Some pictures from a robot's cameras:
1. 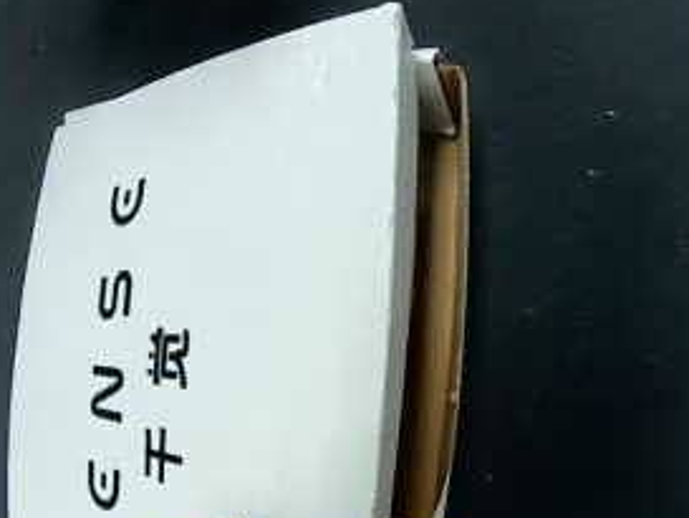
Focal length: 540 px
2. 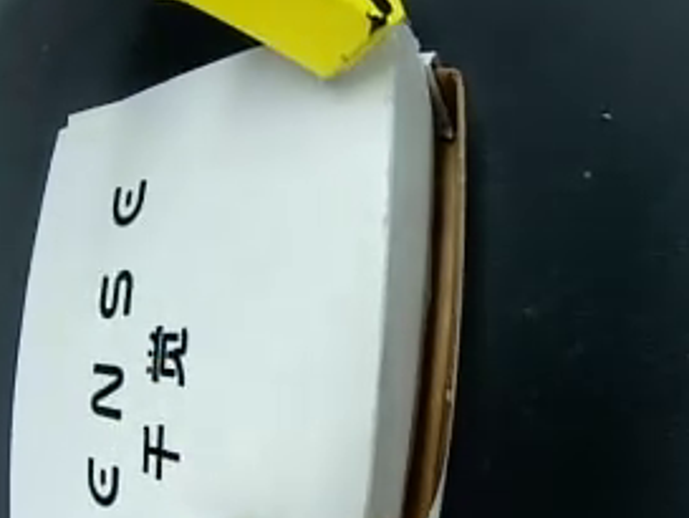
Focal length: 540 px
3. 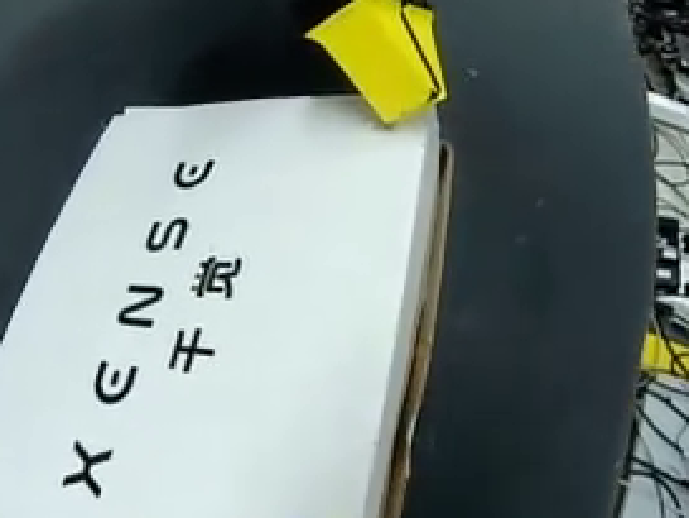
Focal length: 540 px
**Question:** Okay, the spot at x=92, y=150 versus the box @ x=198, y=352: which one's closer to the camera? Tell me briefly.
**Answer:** The box @ x=198, y=352, I think.

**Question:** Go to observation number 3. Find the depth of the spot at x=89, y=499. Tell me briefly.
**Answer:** Around 12.0 centimetres.

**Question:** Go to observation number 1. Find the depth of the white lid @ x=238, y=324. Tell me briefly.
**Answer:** Its depth is about 11.1 centimetres.

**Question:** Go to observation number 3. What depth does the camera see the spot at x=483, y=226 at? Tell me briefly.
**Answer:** Maybe 22.1 centimetres.

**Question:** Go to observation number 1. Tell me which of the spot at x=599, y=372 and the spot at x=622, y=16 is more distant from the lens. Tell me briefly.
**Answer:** I'd go with the spot at x=622, y=16.

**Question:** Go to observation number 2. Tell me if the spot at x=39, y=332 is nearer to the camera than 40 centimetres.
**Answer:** yes

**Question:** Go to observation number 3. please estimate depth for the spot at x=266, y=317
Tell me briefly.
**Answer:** Depth: 14.1 centimetres.

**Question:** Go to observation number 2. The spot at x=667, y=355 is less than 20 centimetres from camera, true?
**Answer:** yes

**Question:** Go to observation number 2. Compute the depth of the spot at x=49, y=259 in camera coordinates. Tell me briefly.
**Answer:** Roughly 15.2 centimetres.

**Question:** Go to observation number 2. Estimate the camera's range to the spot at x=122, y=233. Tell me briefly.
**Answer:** 13.5 centimetres or so.

